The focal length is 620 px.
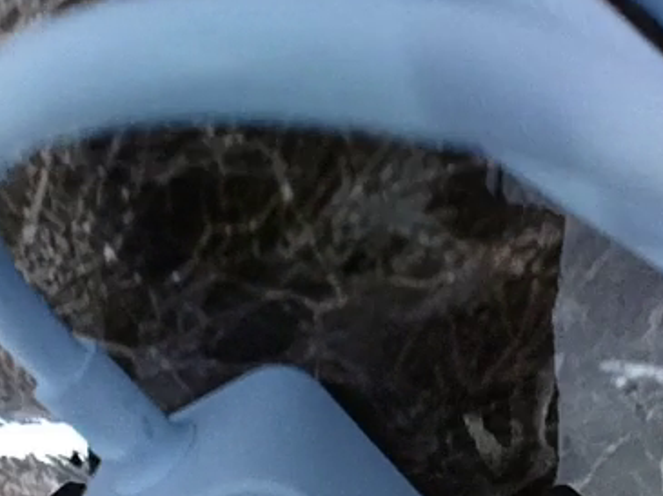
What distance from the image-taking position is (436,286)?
0.270 ft

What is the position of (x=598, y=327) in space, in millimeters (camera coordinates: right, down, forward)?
(39, 12, 85)

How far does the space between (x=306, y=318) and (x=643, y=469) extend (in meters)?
0.068

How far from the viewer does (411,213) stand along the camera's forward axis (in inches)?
3.07

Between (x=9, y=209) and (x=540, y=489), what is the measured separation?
0.313 feet

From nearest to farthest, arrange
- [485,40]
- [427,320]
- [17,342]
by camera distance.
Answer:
[485,40] → [17,342] → [427,320]

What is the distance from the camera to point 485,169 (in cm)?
7.6

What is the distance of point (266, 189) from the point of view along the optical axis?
3.03 inches

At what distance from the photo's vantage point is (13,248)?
0.264 ft

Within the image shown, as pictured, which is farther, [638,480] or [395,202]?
[638,480]

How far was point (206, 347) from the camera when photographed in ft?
0.284

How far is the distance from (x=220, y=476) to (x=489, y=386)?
0.043 metres

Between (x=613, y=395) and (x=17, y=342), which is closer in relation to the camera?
(x=17, y=342)

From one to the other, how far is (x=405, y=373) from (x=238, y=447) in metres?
0.028

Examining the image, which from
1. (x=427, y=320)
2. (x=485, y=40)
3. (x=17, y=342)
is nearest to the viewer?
(x=485, y=40)

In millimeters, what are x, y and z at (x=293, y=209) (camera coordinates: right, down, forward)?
(-5, -5, 78)

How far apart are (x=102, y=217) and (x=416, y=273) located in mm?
42

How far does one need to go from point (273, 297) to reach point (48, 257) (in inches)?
1.27

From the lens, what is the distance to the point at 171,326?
85 millimetres

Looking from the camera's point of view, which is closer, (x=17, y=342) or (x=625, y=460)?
(x=17, y=342)

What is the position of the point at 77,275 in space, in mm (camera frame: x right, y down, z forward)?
(-35, 4, 82)

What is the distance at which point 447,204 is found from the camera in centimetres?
7.8

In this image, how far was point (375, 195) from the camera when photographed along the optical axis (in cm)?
7.7
